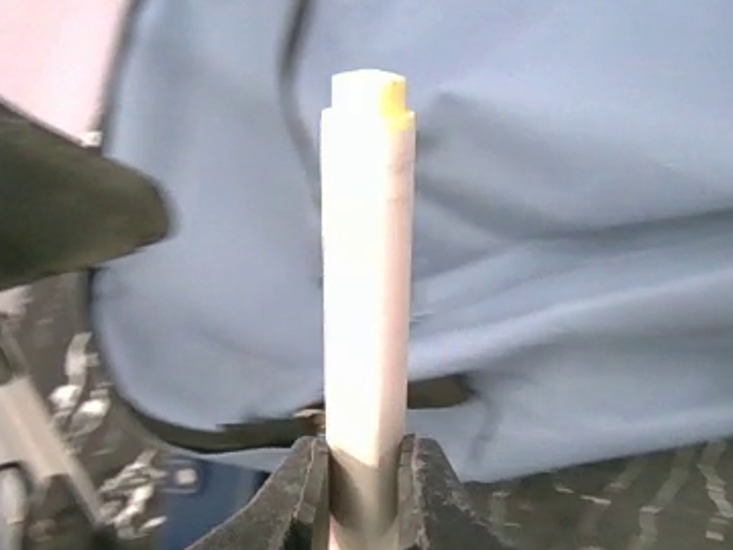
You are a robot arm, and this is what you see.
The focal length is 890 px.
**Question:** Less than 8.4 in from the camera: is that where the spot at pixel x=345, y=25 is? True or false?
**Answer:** false

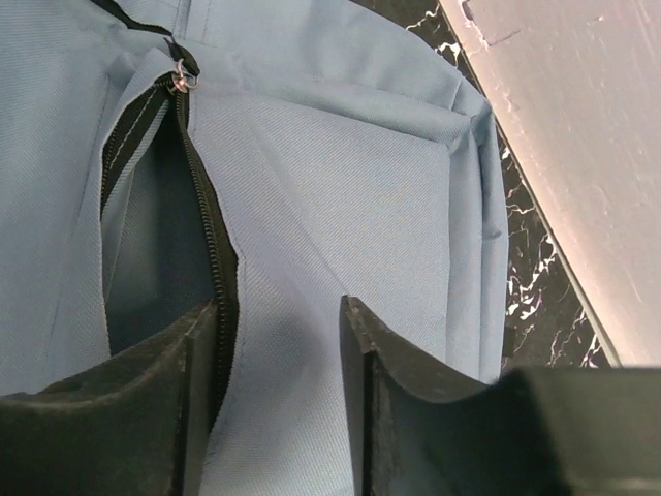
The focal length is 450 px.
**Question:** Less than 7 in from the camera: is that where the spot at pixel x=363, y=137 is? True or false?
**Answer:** false

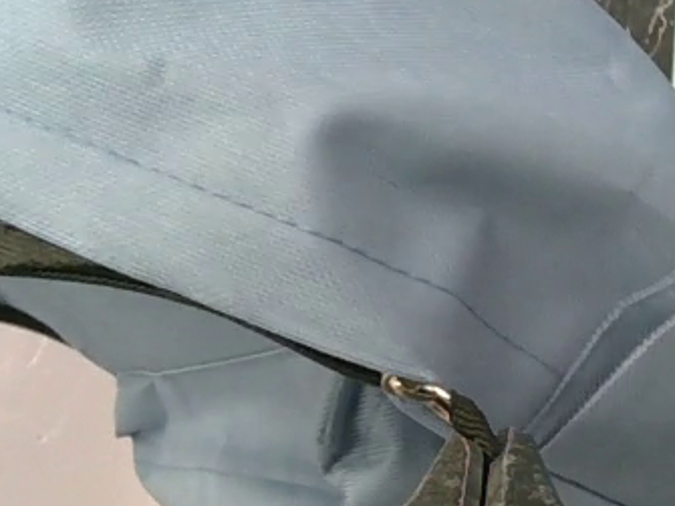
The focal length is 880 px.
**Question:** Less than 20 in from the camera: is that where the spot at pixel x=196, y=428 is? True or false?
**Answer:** true

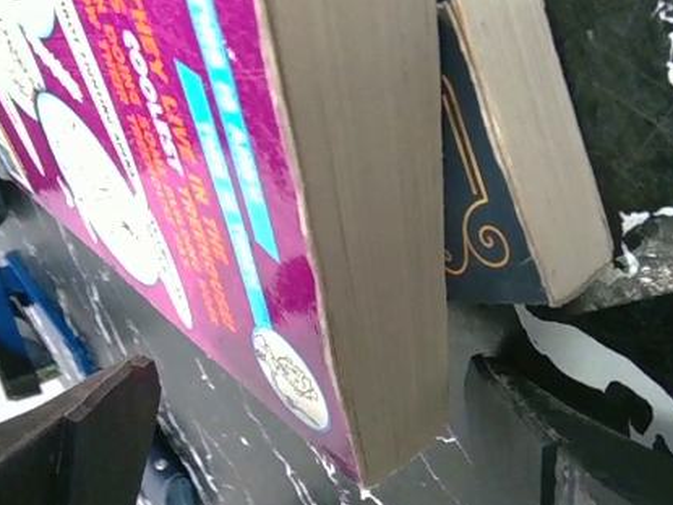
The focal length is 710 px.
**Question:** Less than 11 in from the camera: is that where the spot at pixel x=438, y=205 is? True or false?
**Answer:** true

